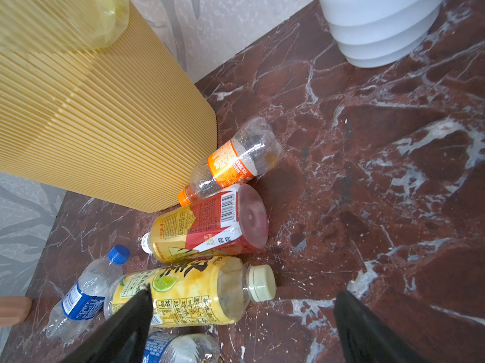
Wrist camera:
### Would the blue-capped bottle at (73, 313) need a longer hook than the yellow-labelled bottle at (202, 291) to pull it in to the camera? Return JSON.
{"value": "yes"}

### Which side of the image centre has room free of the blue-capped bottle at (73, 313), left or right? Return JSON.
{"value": "right"}

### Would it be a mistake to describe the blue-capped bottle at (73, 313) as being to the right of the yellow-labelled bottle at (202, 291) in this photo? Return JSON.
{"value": "yes"}

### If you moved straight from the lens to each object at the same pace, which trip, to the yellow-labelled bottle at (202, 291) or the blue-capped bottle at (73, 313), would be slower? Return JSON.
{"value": "the blue-capped bottle"}

